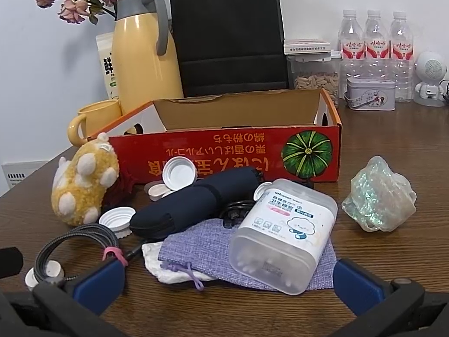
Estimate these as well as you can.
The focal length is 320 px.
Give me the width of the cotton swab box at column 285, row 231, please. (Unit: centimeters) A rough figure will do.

Approximately 6 centimeters.

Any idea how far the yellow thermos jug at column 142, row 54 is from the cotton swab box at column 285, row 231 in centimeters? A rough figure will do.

It comes to 51 centimeters.

